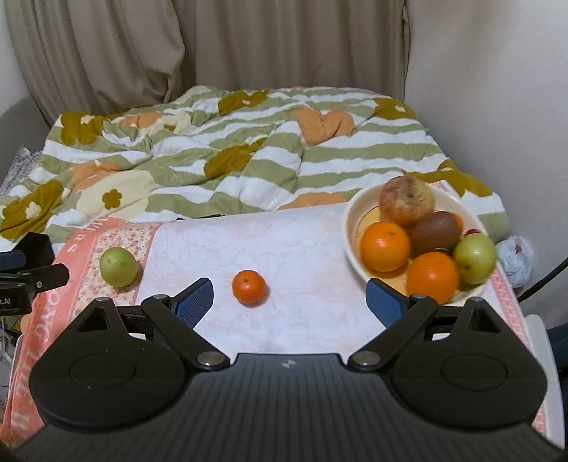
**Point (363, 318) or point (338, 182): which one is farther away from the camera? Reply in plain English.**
The more distant is point (338, 182).

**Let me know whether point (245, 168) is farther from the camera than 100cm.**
no

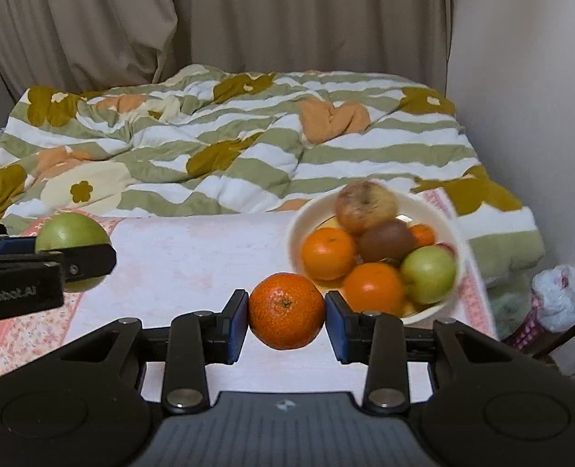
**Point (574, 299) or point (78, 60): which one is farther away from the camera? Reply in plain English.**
The more distant is point (78, 60).

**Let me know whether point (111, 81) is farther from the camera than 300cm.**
no

